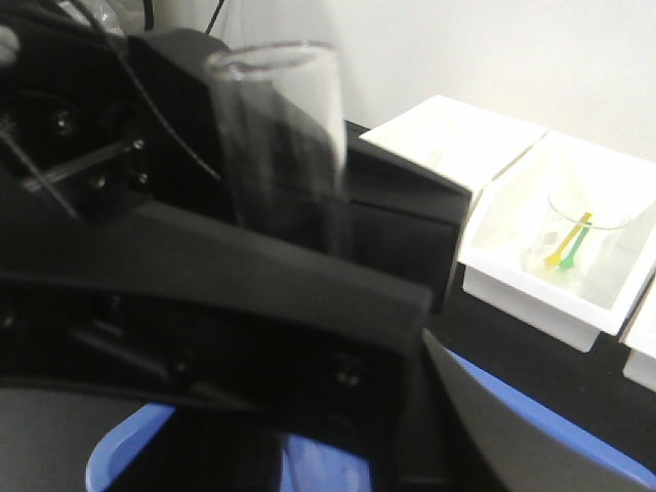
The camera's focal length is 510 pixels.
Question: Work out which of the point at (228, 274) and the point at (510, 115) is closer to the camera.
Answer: point at (228, 274)

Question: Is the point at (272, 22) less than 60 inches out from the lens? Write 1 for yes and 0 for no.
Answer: 1

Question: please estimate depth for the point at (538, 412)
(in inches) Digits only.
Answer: 15.3

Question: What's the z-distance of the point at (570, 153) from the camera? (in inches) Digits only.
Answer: 24.1

